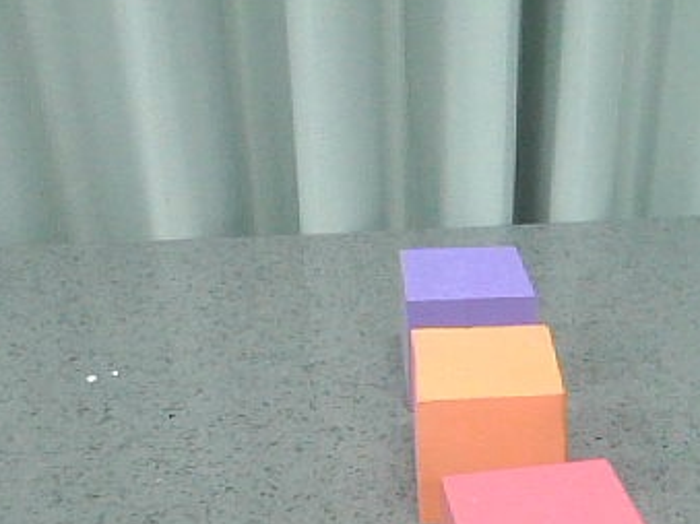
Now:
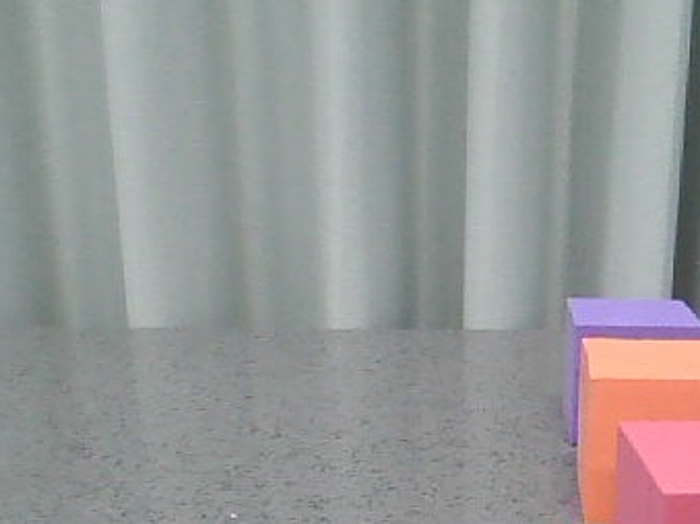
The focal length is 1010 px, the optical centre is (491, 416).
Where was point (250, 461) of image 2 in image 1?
[81, 459]
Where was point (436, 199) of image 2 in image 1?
[259, 92]
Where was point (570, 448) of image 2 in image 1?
[409, 415]
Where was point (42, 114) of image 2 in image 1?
out of view
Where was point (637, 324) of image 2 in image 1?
[467, 295]
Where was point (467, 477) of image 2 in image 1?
[306, 466]
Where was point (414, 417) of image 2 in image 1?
[250, 379]
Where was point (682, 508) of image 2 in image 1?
out of view
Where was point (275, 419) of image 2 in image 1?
[104, 392]
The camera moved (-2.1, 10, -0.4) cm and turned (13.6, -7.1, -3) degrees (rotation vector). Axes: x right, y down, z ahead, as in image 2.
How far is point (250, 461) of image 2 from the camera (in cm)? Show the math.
In image 1: (81, 459)
Lens distortion: small
With the camera's turn undone = (81, 459) rotated by (-13.6, 7.1, 3) degrees = (201, 681)
Shift in y = 681 - 461 = 220 px
Pixels from centre = 681 - 416 = 265 px
Depth = (focal length · move down - pixels from centre · move ahead) / shift = (1010 · 10 - 265 · (-0.4)) / 220 = (10100 - (-106)) / 220 = 10206 / 220 = 46.4 cm
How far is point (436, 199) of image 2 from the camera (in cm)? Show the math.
In image 1: (259, 92)
Lens distortion: small
With the camera's turn undone = (259, 92) rotated by (-13.6, 7.1, 3) degrees = (406, 338)
Shift in y = 338 - 199 = 139 px
Pixels from centre = 338 - 416 = -78 px
Depth = (focal length · move down - pixels from centre · move ahead) / shift = (1010 · 10 - (-78) · (-0.4)) / 139 = (10100 - 31.2) / 139 = 10068.8 / 139 = 72.4 cm
